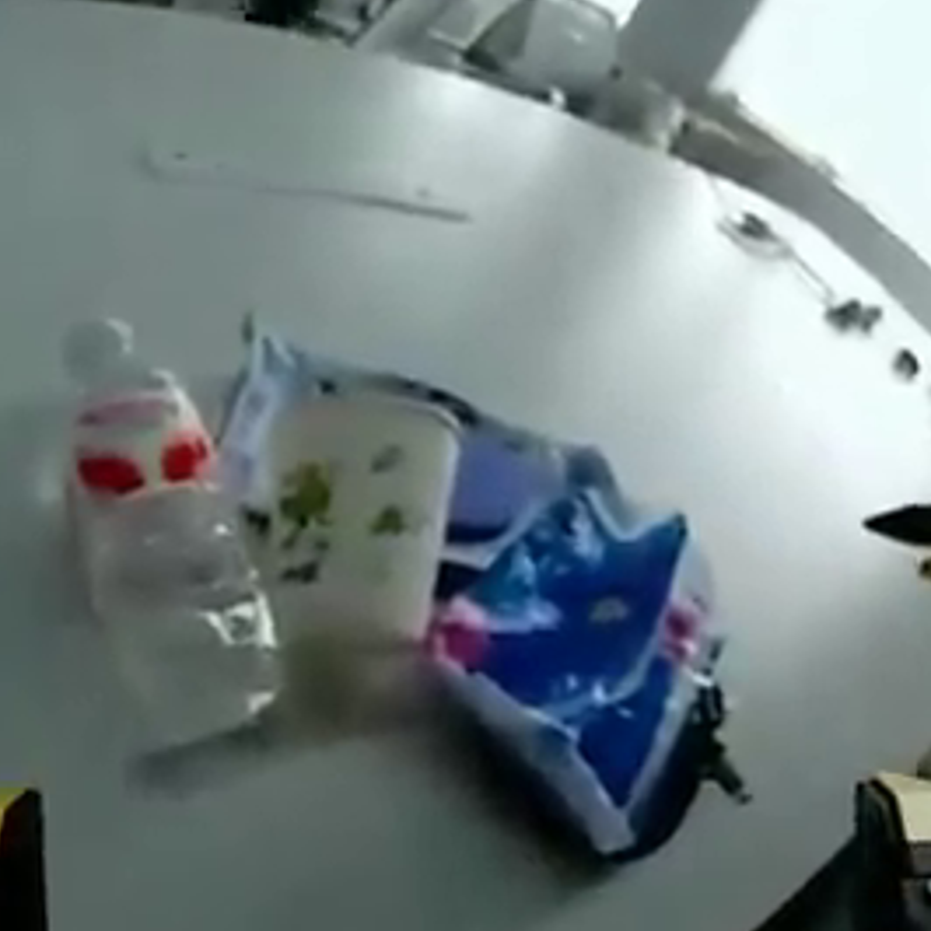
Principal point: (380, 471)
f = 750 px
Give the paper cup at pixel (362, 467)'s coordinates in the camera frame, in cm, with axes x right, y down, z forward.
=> (-2.2, -0.5, 24.8)
